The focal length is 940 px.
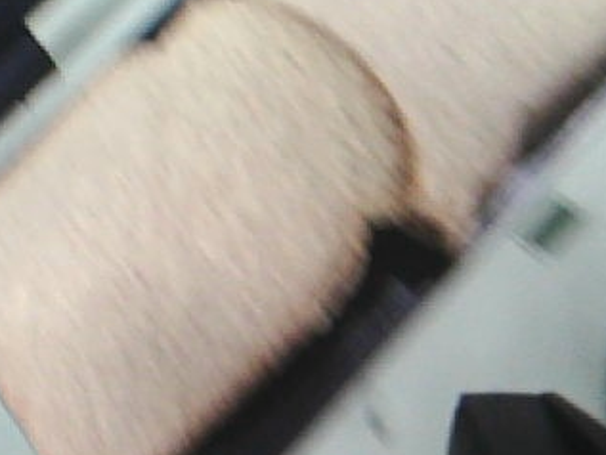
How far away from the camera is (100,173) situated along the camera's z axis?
0.856ft

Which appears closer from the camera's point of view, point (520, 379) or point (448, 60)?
point (520, 379)

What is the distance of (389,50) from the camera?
0.27 metres

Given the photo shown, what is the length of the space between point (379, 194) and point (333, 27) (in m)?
0.06

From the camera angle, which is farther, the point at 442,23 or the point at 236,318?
the point at 442,23

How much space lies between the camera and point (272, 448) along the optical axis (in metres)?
0.24

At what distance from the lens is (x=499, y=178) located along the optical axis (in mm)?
253

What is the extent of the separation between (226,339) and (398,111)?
75 millimetres

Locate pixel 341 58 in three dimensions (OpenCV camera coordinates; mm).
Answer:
(10, -45, 251)

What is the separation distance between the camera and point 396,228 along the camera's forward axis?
263mm

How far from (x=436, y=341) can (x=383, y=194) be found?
4.2cm

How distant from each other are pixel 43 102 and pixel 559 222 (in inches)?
6.43

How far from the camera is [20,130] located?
0.30 m

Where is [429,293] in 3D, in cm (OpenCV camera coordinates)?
(3.3, 1.7, 25.5)

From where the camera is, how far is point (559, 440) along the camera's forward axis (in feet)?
0.32

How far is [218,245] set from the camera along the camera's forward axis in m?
0.24

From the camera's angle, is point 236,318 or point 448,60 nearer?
point 236,318

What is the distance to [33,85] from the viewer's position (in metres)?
0.30

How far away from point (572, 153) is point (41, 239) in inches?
5.79

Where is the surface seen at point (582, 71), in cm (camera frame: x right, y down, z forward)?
(7.4, -4.2, 26.4)
